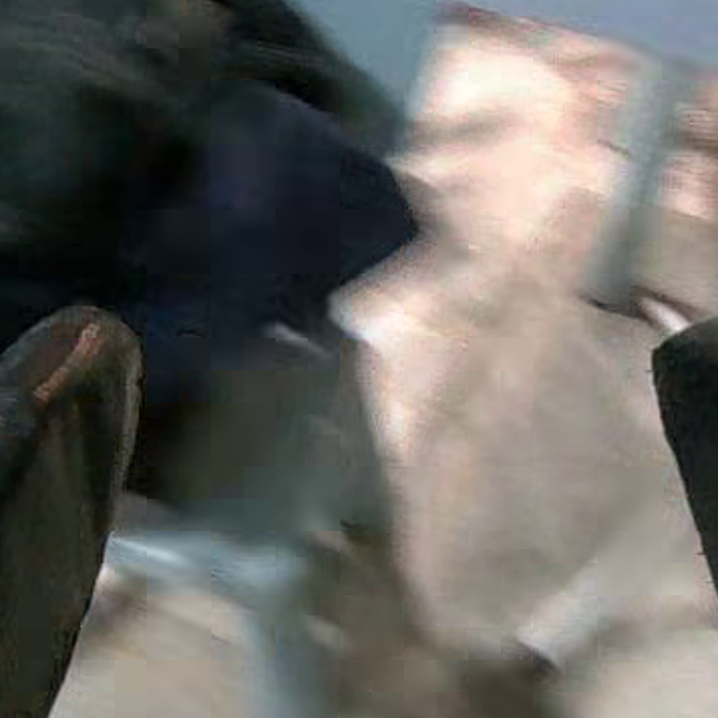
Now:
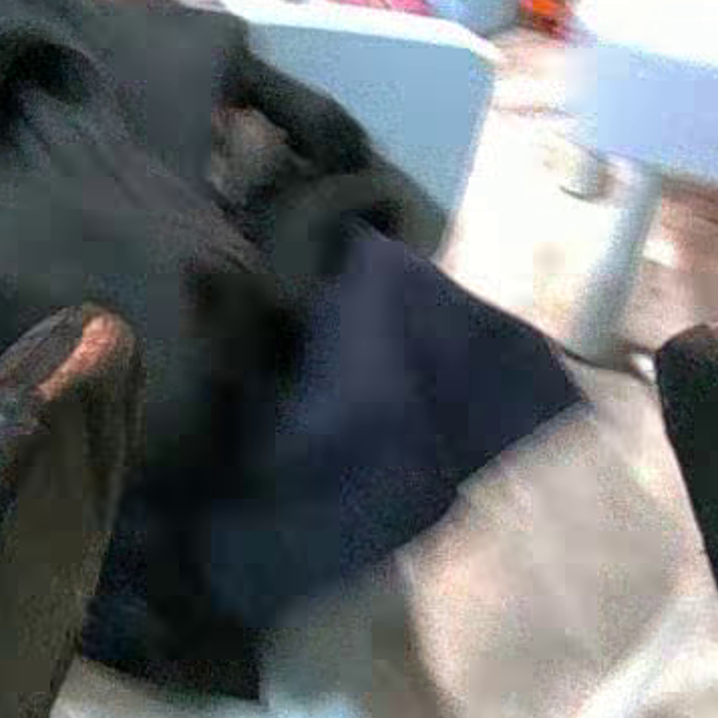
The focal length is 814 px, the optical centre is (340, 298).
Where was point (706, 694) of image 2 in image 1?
[667, 609]
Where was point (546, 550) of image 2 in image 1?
[531, 473]
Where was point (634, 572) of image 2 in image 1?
[615, 500]
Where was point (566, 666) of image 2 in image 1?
[532, 575]
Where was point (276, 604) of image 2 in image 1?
hidden
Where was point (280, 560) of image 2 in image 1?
hidden
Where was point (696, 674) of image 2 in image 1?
[662, 597]
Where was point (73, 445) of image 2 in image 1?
on the gripper
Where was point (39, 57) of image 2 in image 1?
out of view
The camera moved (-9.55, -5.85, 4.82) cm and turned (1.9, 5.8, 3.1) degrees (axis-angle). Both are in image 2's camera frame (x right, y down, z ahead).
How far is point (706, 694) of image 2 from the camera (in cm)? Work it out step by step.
In image 1: (667, 609)
Lens distortion: small
Corrected for the turn = (667, 609) rotated by (-1.9, -5.8, -3.1) degrees = (595, 613)
Shift in x = 595 - 706 = -111 px
Pixels from centre = 595 - 340 = 255 px
Depth = (focal length * move right - pixels from centre * move ahead) / shift = (814 * (-9.55) - 255 * 4.82) / (-111) = (-7773.7 - 1229.1) / (-111) = -9002.8 / (-111) = 81.1 cm
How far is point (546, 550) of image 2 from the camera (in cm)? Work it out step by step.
In image 1: (531, 473)
Lens distortion: small
Corrected for the turn = (531, 473) rotated by (-1.9, -5.8, -3.1) degrees = (457, 490)
Shift in x = 457 - 546 = -89 px
Pixels from centre = 457 - 340 = 117 px
Depth = (focal length * move right - pixels from centre * move ahead) / shift = (814 * (-9.55) - 117 * 4.82) / (-89) = (-7773.7 - 563.94) / (-89) = -8337.64 / (-89) = 93.7 cm
